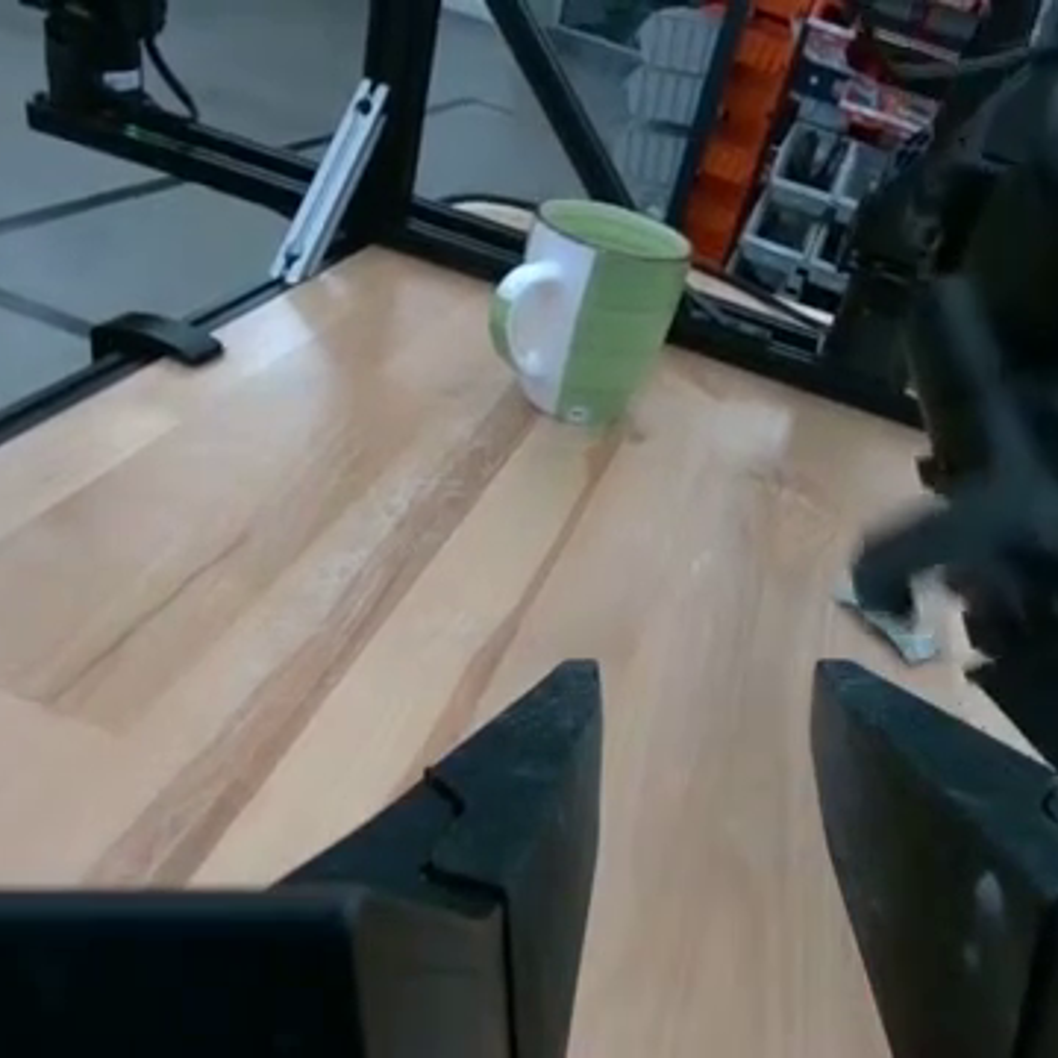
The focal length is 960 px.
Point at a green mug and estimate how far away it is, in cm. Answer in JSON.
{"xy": [583, 310], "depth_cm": 48.4}
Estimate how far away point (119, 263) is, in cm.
243.5
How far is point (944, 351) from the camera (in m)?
0.31
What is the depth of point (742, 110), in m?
2.34
